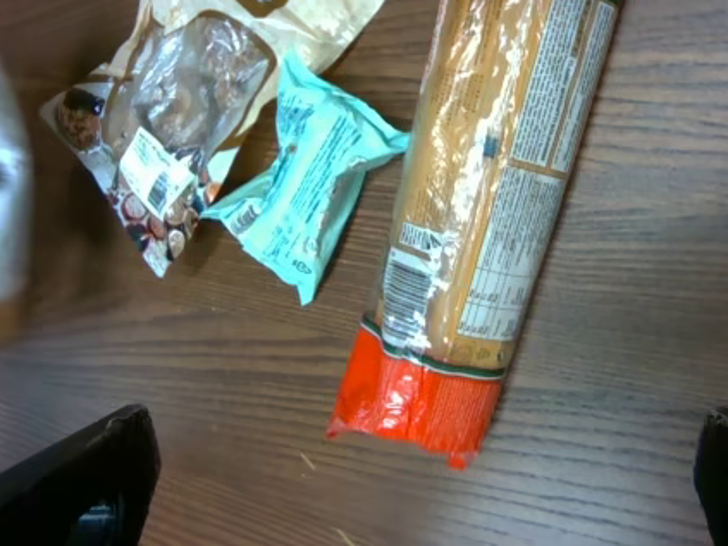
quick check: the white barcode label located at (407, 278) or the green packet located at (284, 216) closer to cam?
white barcode label

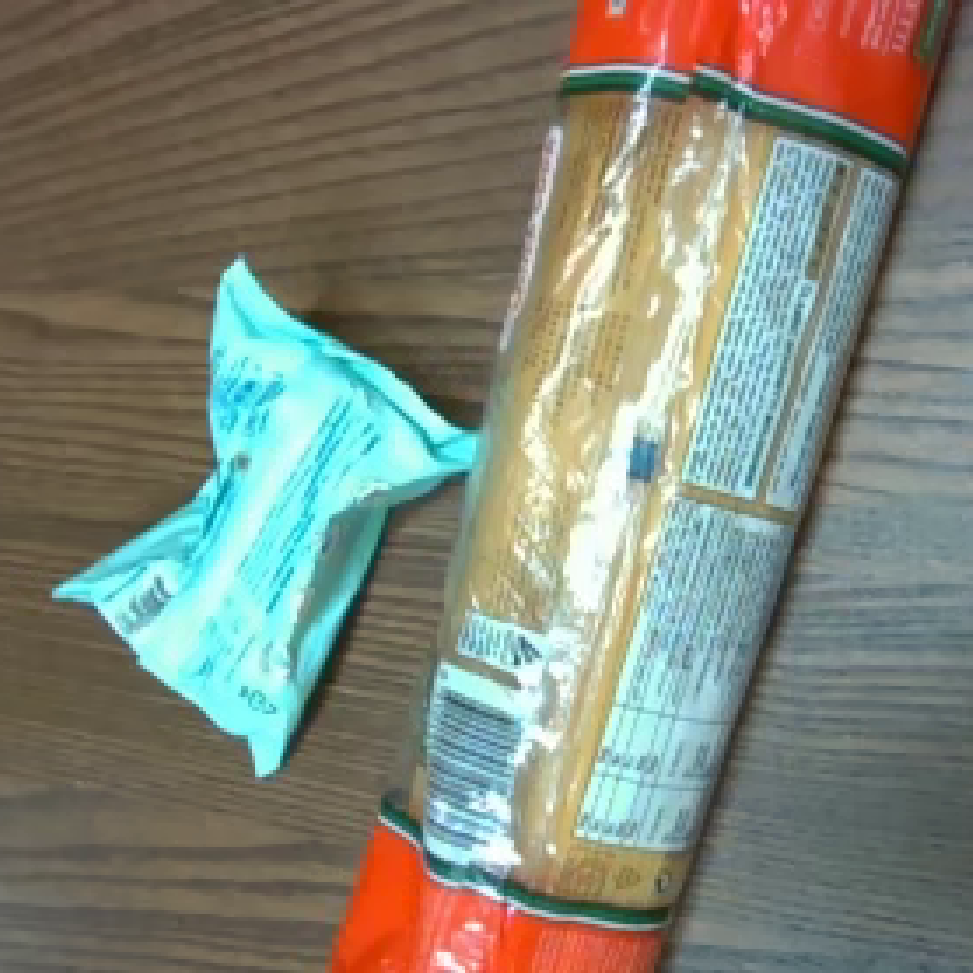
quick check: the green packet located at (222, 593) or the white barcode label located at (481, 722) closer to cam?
white barcode label

